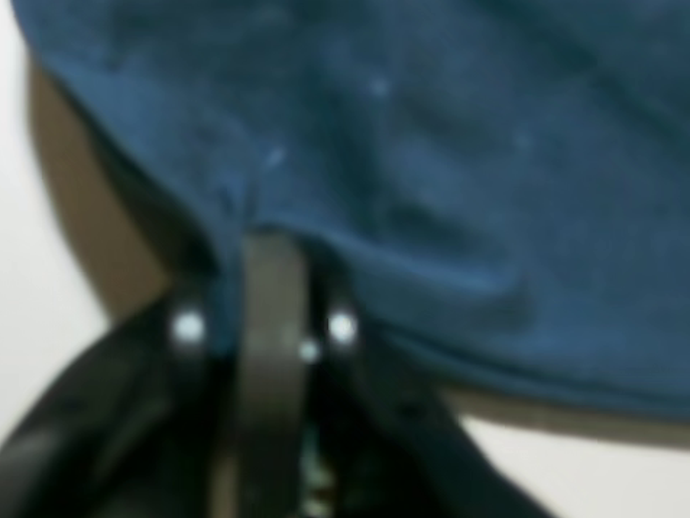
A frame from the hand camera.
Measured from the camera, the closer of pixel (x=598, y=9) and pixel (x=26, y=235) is pixel (x=26, y=235).
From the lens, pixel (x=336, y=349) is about 0.096 m away.
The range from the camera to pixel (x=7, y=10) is 0.118 m.
